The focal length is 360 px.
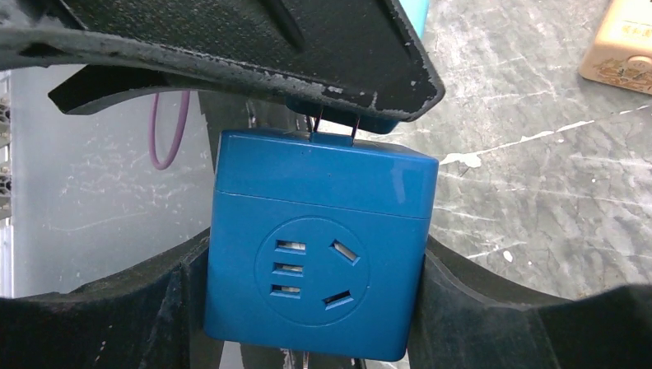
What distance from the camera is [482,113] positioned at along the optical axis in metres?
0.29

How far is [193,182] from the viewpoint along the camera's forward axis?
403mm

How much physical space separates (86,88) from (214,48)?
8.8cm

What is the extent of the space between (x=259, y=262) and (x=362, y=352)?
3.8 cm

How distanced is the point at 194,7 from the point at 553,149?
0.28 meters

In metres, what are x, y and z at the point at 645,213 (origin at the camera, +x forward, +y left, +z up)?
(0.242, -0.222, -0.020)

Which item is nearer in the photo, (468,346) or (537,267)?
(468,346)

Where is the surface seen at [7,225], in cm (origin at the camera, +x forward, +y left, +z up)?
(54.7, 48.4, -6.2)

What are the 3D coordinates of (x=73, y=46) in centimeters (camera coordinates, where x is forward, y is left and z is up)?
(6.6, 4.7, 2.6)

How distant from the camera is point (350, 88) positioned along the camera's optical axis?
8.2 centimetres

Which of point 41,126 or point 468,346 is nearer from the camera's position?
point 468,346

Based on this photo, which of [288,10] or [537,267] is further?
[537,267]

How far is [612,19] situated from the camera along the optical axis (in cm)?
21.5

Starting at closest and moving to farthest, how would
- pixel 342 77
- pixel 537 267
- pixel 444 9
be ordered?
pixel 342 77, pixel 537 267, pixel 444 9

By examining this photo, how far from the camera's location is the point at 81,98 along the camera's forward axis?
13.2 centimetres

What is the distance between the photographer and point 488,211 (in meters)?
0.28

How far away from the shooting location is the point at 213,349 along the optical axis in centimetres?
11.4

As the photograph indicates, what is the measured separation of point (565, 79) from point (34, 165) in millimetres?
678

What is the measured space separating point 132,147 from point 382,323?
447 mm

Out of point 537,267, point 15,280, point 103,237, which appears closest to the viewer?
point 537,267

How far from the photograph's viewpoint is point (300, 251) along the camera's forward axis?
97mm

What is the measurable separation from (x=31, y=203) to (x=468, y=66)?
61.3 cm

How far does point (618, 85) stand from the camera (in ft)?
0.82
